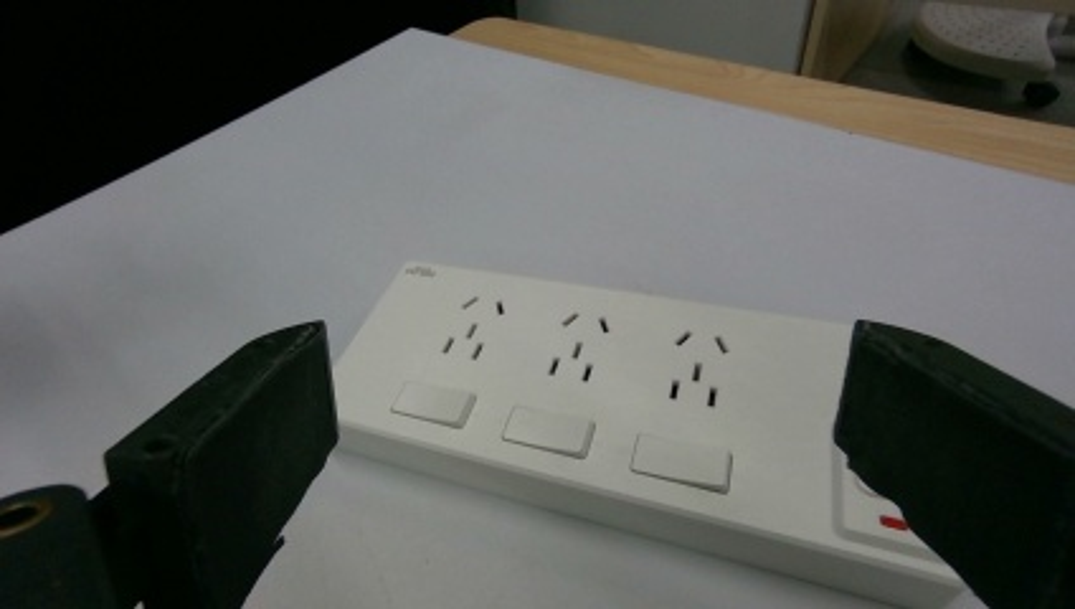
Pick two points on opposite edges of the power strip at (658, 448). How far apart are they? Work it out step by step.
Physical size ~ 8.7 cm
Opposite edges: (635, 532), (698, 304)
Size in the image = sqrt((698 - 635)**2 + (532 - 304)**2) = 237 px
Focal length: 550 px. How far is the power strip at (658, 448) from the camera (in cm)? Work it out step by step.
Distance = focal length * physical size / size in the image = 550 * 8.7 / 237 = 20.2 cm
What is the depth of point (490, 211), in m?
0.32
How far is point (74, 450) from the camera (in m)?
0.24
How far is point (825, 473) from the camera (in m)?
0.16
